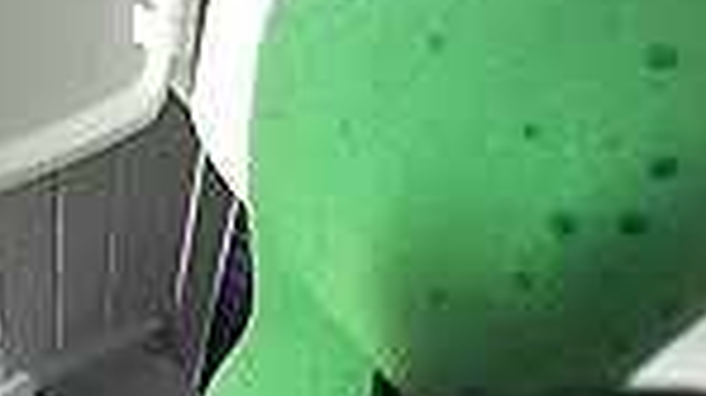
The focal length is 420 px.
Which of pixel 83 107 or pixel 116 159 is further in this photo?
pixel 116 159

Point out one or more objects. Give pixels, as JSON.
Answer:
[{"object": "raised lid", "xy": [35, 73]}, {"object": "sponge", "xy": [479, 169]}]

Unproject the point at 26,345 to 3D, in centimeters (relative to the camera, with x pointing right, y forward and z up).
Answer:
(-47.0, 58.4, -21.3)

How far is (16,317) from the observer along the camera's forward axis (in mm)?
550

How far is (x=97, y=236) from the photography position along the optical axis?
1.974ft

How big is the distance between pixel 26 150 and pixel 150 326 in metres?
0.669

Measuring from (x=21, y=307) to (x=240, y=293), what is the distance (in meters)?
0.414

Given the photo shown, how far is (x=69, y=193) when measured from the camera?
530 mm

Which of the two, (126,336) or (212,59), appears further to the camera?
(126,336)

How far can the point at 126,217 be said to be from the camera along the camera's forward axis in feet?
2.058

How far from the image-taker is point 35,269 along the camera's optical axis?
542 millimetres

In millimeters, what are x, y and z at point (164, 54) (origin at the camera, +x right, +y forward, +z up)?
(-93, 203, 71)

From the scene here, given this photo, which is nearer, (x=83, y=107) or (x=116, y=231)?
(x=83, y=107)

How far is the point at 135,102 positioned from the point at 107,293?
0.578 m

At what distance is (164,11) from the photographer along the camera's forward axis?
0.628 ft

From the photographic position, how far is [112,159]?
560 mm

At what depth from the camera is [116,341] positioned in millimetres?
709
